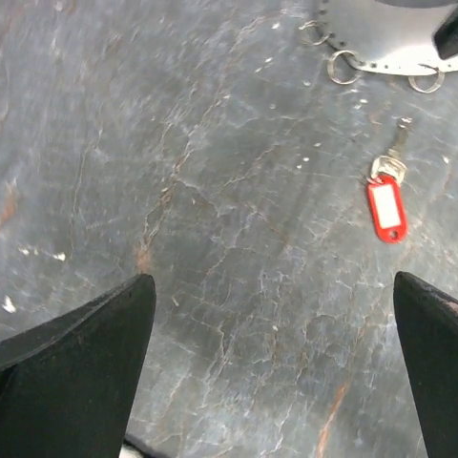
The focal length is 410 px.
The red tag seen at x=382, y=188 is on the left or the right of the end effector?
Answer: right
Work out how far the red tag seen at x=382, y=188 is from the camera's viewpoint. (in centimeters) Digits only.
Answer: 29.3
